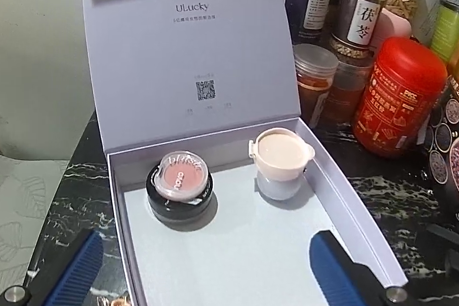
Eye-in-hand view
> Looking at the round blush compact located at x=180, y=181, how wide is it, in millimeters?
64mm
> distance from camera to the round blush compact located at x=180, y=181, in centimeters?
28.3cm
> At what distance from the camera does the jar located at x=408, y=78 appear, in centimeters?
29.1cm
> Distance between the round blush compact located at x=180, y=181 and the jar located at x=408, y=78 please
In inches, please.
11.3in
